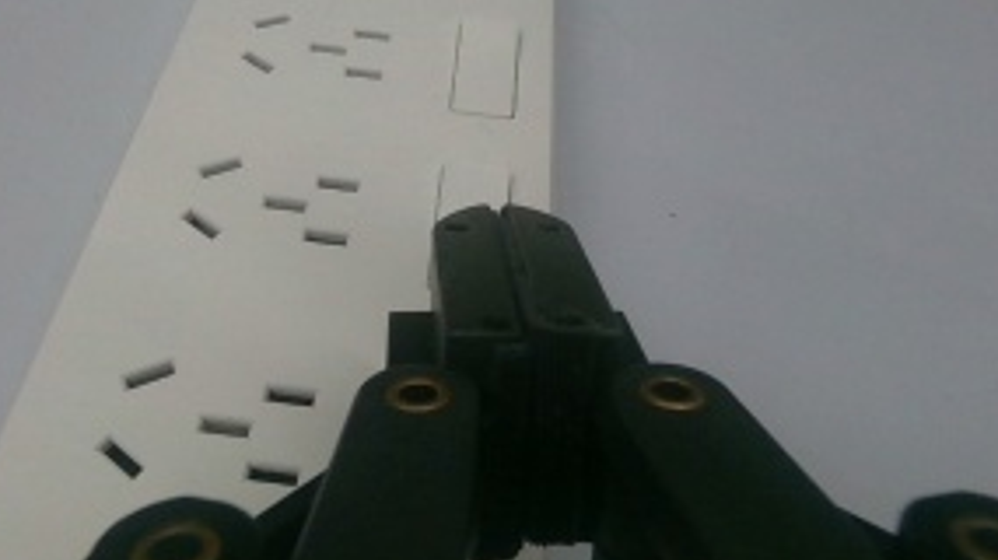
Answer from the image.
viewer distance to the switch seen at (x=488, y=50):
17 centimetres
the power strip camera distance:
16 centimetres
